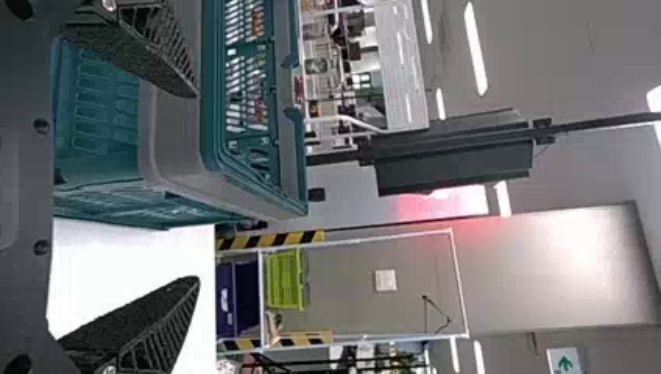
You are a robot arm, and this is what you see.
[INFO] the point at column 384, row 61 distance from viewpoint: 1.7 m
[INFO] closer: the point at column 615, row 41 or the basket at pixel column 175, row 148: the basket at pixel column 175, row 148
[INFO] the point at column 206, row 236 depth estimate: 0.7 m
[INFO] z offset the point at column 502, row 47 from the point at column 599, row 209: 1.6 m
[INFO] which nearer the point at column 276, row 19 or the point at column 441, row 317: the point at column 276, row 19
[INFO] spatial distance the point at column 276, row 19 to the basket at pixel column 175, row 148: 0.4 m
